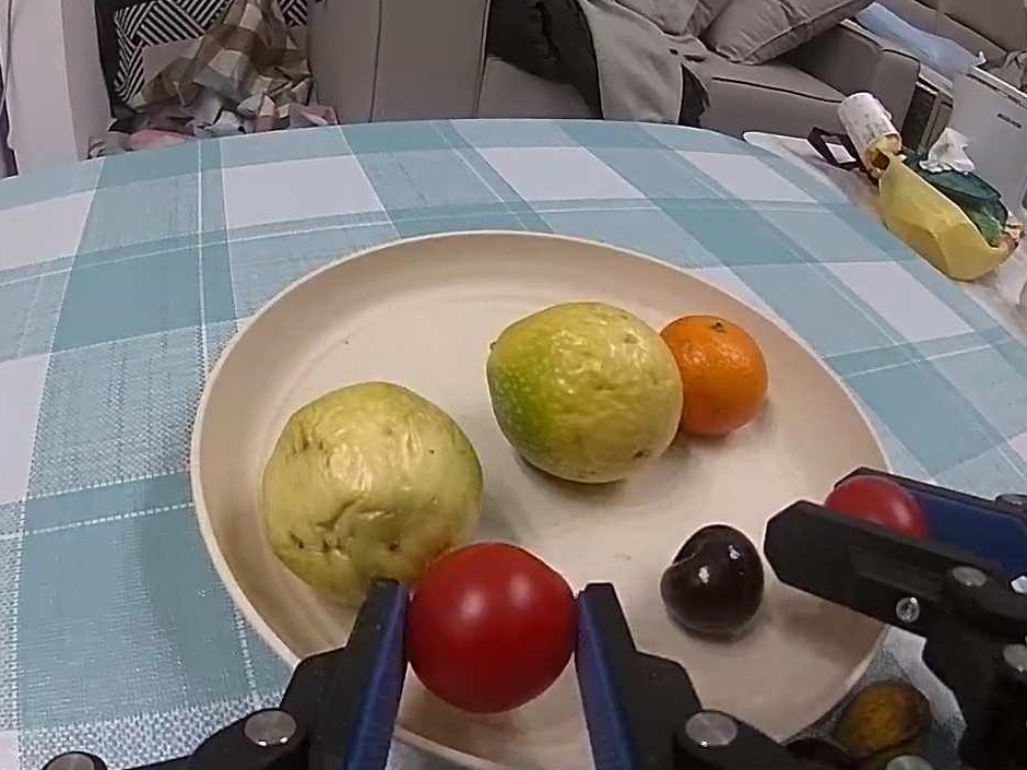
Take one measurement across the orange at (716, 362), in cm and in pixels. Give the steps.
Real size ~ 3.6 cm
Edge pixels: (706, 315), (731, 430)
Apparent size = sqrt((731 - 706)**2 + (430 - 315)**2) = 118 px
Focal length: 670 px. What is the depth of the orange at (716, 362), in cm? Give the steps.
Distance from the camera = focal length * real size / apparent size = 670 * 3.6 / 118 = 20.4 cm
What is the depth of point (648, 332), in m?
0.17
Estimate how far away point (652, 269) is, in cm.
24.3
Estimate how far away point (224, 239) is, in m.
0.27
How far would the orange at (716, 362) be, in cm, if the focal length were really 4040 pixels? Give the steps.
Distance from the camera = focal length * real size / apparent size = 4040 * 3.6 / 118 = 123.3 cm
